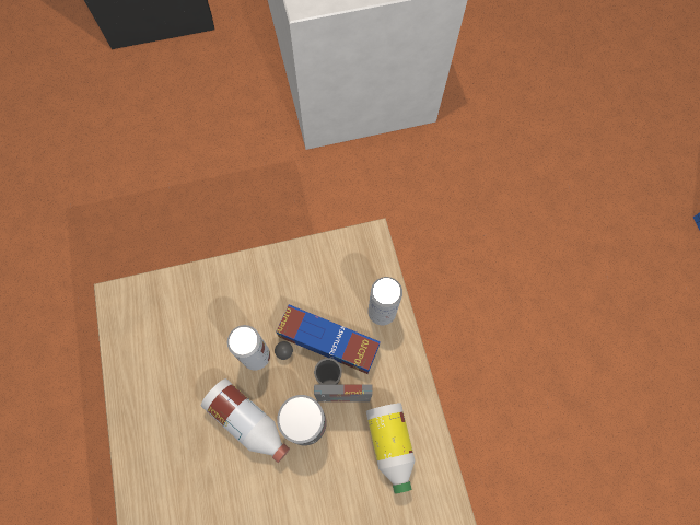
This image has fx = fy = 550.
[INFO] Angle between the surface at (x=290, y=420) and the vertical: 90 deg
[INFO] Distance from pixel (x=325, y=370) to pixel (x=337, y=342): 0.063 m
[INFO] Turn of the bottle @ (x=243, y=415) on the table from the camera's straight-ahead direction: 51 deg
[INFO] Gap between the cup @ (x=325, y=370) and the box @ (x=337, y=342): 0.010 m
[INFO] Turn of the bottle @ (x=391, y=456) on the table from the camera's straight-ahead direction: 13 deg
